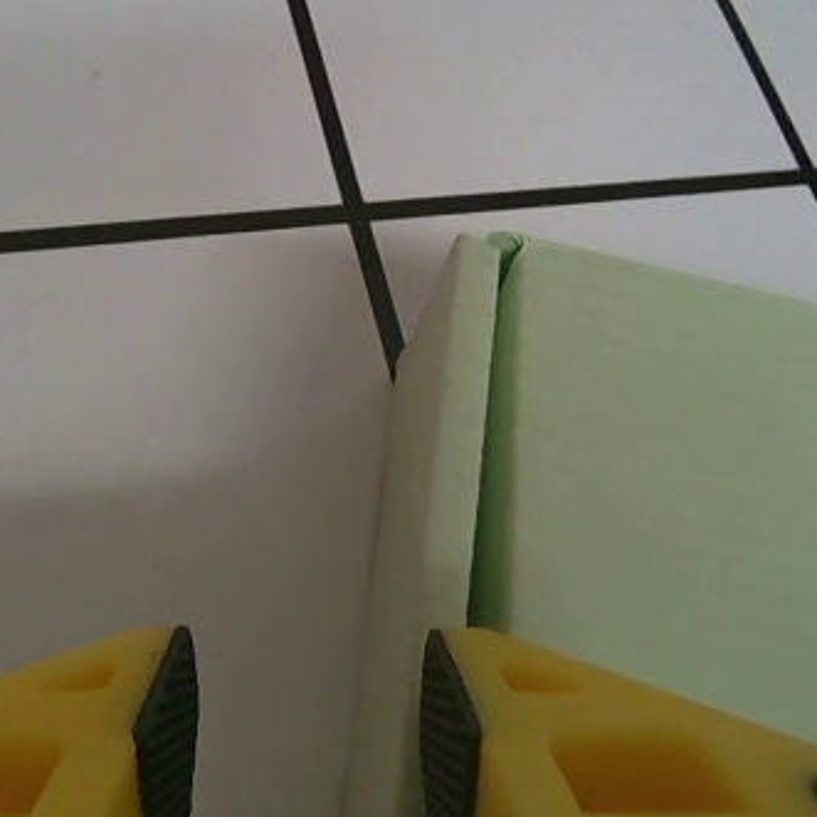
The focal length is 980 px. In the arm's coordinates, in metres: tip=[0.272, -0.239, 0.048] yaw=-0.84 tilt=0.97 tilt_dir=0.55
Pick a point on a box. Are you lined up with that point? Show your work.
Box: pixel (746, 539)
Going straight down, the gripper lands at: (231, 717)
Gap right in the picture ≈ 0.051 m
Gap up in the picture ≈ 0.016 m
Picture right, in the arm's axes = (cos(yaw), sin(yaw)) = (cos(-0.84), sin(-0.84)) = (0.667, -0.745)
Picture up, in the arm's axes = (-sin(yaw), cos(yaw)) = (0.745, 0.667)
Move = gap right × picture right + gap up × picture up = 0.051 × (0.667, -0.745) + 0.016 × (0.745, 0.667) = (0.046, -0.027) m
Target = tip + move = (0.272, -0.239) + (0.046, -0.027) = (0.318, -0.266) m
Length of the move = √(0.046² + (-0.027)²) = 0.053 m
Lined up (within 0.02 m)? 0.053 ≥ 0.02, so no
